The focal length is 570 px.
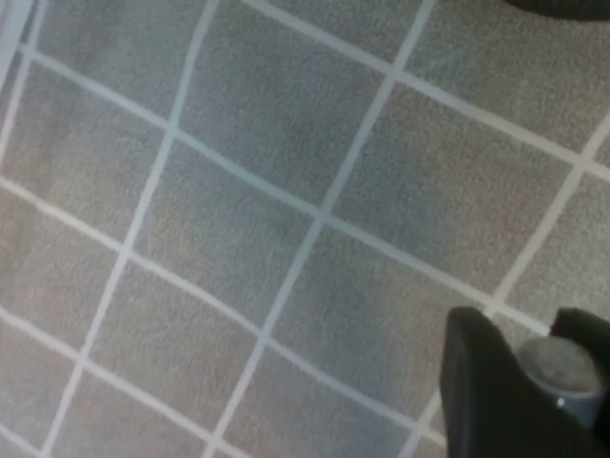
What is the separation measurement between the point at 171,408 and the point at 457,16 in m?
0.137

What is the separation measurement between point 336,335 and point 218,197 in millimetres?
51

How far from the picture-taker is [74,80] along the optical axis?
6.50 inches

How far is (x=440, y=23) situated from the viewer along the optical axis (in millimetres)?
136

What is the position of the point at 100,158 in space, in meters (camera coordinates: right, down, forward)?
(-0.057, -0.022, 0.168)

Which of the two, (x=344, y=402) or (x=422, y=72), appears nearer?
(x=422, y=72)

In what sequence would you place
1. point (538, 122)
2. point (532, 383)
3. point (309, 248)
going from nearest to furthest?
point (532, 383), point (538, 122), point (309, 248)

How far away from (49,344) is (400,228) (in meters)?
0.120

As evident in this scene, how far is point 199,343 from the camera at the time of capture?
0.564 ft

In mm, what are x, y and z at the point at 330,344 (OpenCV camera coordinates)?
(9, 30, 160)

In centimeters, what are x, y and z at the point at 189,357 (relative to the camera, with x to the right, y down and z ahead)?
(-3.3, 3.7, 17.4)

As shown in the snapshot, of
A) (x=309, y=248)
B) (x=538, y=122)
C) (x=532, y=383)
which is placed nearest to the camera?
(x=532, y=383)

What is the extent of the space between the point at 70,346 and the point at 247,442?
6.4 cm

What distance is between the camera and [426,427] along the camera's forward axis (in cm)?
15.8

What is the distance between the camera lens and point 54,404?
192 mm

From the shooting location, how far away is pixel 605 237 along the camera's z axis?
5.35 inches

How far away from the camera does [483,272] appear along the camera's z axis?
0.476 ft

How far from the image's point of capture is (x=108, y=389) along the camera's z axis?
18.4 cm

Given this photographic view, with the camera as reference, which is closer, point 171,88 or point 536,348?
point 536,348

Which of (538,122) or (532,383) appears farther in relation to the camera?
(538,122)

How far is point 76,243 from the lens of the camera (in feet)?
0.579

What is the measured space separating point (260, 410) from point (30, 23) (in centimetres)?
13.0

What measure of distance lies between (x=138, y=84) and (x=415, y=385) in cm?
11.1
